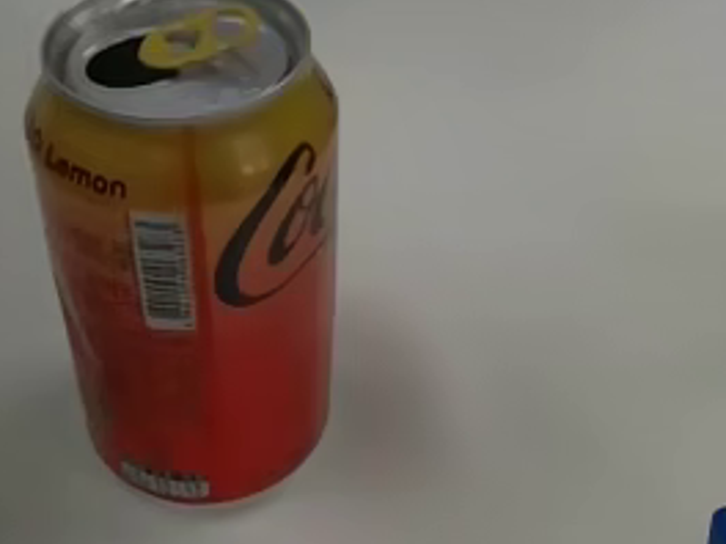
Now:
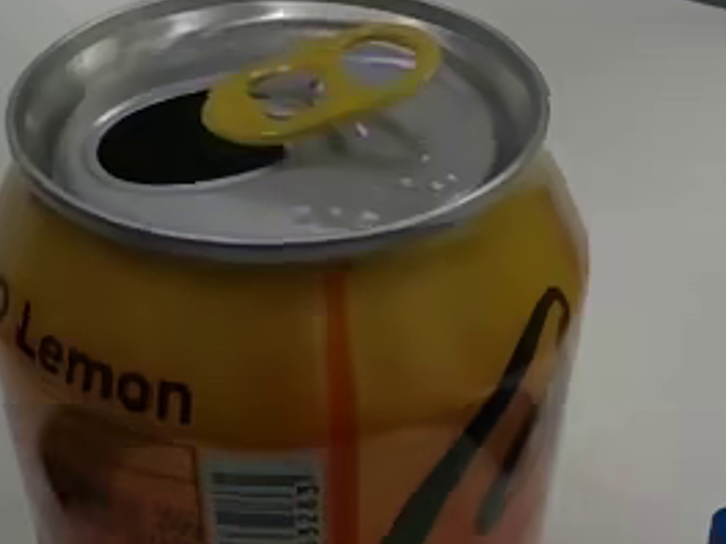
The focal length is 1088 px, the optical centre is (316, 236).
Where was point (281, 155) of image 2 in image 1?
[177, 74]
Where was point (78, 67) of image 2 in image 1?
[75, 23]
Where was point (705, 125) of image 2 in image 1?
[565, 33]
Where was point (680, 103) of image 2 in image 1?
[550, 15]
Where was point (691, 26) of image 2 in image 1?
out of view
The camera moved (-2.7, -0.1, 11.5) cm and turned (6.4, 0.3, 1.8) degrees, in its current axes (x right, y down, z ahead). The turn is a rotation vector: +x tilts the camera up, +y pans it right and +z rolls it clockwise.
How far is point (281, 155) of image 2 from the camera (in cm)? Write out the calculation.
In image 1: (177, 74)
Lens distortion: small
Without the rotation = (177, 74) rotated by (-6.4, -0.3, -1.8) degrees = (170, 201)
Parallax in x = 170 - 281 = -111 px
Pixels from centre = 170 - 316 = -146 px
Depth = (focal length × move right - pixels from centre × move ahead) / parallax = (1088 × (-2.7) - (-146) × 11.5) / (-111) = (-2937.6 - (-1679)) / (-111) = -1258.6 / (-111) = 11.3 cm
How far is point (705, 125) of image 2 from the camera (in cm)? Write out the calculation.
In image 1: (565, 33)
Lens distortion: small
Without the rotation = (565, 33) rotated by (-6.4, -0.3, -1.8) degrees = (551, 149)
Parallax in x = 551 - 705 = -154 px
Pixels from centre = 551 - 316 = 235 px
Depth = (focal length × move right - pixels from centre × move ahead) / parallax = (1088 × (-2.7) - 235 × 11.5) / (-154) = (-2937.6 - 2702.5) / (-154) = -5640.1 / (-154) = 36.6 cm
